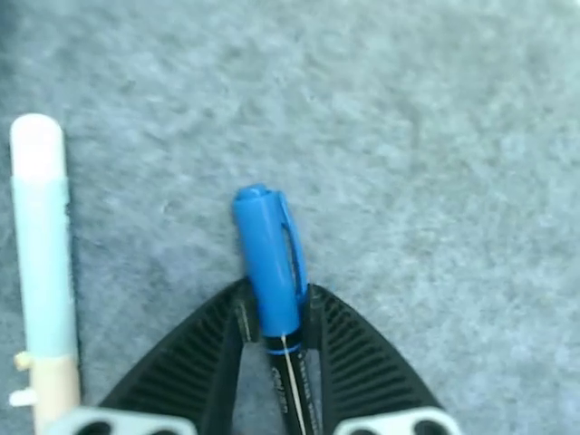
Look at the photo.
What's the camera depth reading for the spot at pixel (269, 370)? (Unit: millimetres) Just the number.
126
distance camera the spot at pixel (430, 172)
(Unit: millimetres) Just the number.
112
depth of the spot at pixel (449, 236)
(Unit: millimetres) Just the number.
117
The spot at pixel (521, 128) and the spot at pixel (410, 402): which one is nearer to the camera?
spot at pixel (410, 402)
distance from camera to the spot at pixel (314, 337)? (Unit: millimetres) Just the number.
107
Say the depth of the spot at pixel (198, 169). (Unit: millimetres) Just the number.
110
